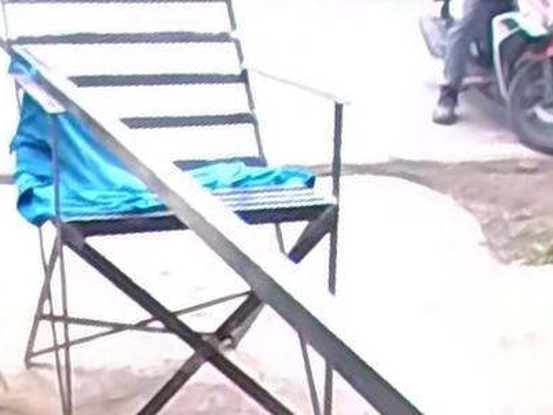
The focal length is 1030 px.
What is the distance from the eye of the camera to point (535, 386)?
2085 mm

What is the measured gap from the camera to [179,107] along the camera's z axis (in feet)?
6.021

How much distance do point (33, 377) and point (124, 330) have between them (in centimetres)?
19.2

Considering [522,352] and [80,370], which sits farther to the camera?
[522,352]

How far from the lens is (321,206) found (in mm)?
1557

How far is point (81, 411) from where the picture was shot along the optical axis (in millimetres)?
1726

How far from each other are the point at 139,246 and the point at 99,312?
37.2 centimetres

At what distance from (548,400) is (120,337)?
32.56 inches

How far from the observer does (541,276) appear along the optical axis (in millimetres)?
2771

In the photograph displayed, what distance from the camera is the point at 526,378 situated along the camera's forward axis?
83.88 inches

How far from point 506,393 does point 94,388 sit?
779 mm

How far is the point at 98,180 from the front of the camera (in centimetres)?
157.2

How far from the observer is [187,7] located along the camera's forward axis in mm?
1871

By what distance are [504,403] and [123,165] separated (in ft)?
2.855

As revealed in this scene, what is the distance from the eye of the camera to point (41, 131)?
1601 millimetres

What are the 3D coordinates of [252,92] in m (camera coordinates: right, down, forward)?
(-0.044, -0.206, 1.863)

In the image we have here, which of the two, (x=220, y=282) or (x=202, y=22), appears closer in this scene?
(x=202, y=22)

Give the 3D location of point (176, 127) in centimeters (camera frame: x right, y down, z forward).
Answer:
(-17.5, -14.1, 180.6)

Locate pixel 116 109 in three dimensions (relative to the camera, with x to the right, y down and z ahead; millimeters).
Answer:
(-281, -173, 1795)

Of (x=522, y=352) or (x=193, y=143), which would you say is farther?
(x=522, y=352)

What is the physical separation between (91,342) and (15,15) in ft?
2.019
